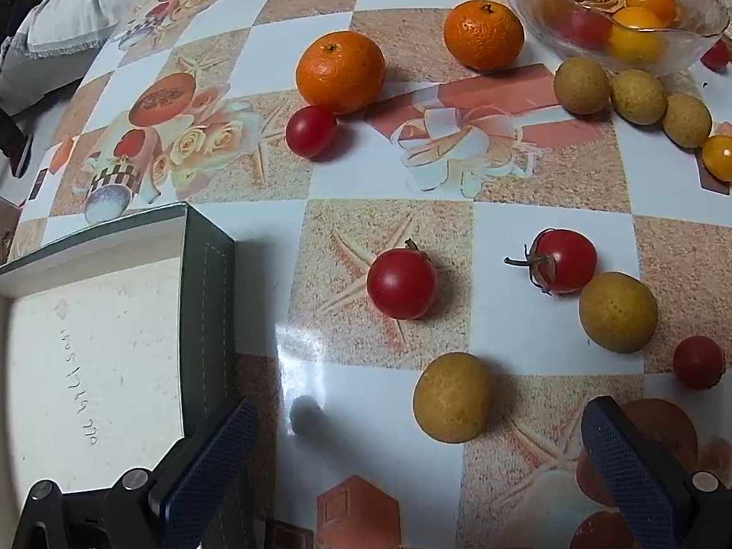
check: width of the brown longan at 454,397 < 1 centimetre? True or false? false
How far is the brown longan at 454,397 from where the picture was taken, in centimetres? ~10.3 centimetres
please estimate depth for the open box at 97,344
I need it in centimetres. ~13.5 centimetres
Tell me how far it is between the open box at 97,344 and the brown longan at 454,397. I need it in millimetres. ~163 millimetres
